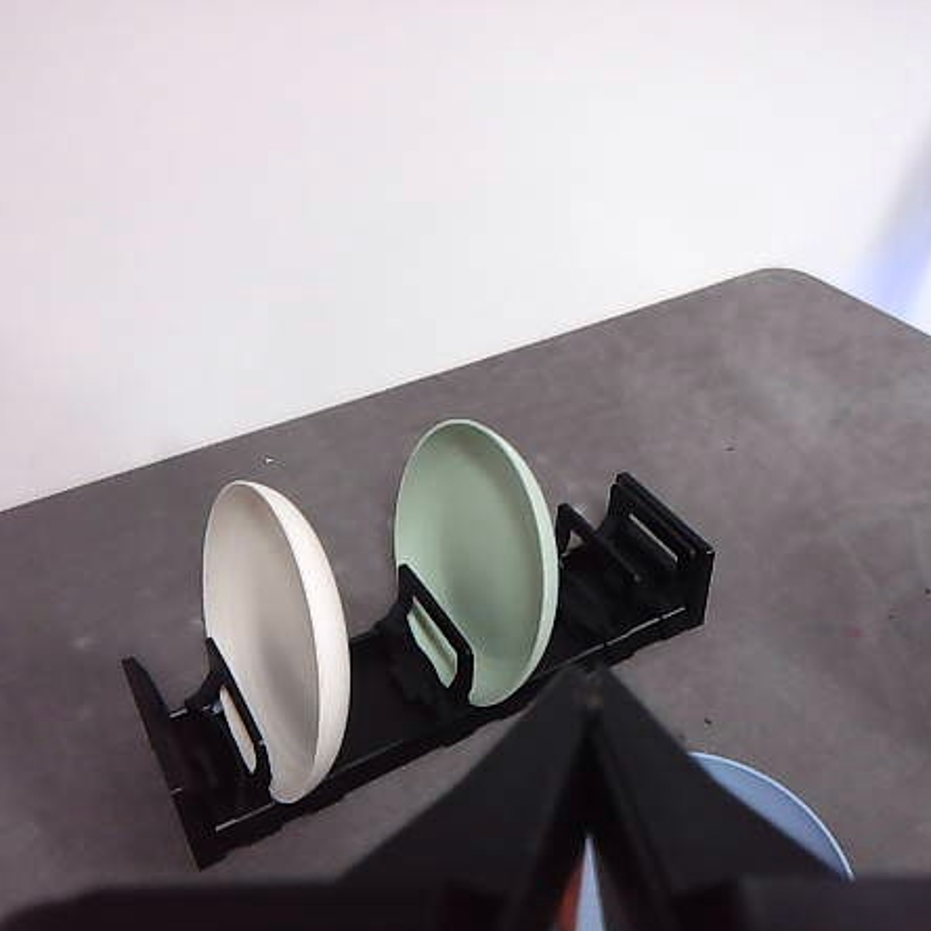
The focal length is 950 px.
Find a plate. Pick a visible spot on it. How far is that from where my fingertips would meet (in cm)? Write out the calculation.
Where the fingertips would meet: pixel (593, 733), depth ≈ 12.3 cm
Plate: pixel (273, 617), depth ≈ 62.6 cm
Ahead = object depth - fingertip depth = 62.6 - 12.3 = 50.3 cm
Right of the fingertips ≈ -20.6 cm
Down from the fingertips ≈ 4.4 cm
Distance = √(ahead² + right² + down²) = √(50.3² + (-20.6)² + 4.4²) = 54.5 cm
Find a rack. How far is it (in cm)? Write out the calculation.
Position in the image: (634, 571)
Edges: (400, 567), (465, 735)
Size in the image = √((465 - 400)² + (735 - 567)²) = 180 px
Actual size ≈ 12.9 cm
Distance from the camera = focal length × actual size / size in the image = 950 × 12.9 / 180 = 68.1 cm
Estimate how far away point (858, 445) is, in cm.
95.6
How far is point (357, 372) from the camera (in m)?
0.97
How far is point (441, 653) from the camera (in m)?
0.70
